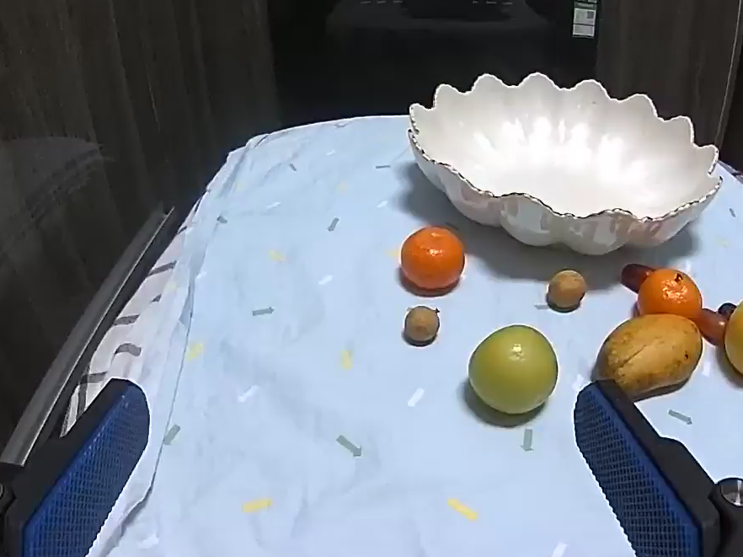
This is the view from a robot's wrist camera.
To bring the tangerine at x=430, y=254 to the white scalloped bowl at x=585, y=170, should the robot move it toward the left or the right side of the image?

Right.

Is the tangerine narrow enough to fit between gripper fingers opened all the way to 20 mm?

No.

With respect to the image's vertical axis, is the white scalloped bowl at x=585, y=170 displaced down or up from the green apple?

Up.

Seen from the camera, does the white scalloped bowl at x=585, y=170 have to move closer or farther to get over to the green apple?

Closer.

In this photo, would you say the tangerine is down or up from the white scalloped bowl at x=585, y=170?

Down.

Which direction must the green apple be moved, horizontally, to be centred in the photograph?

Left.

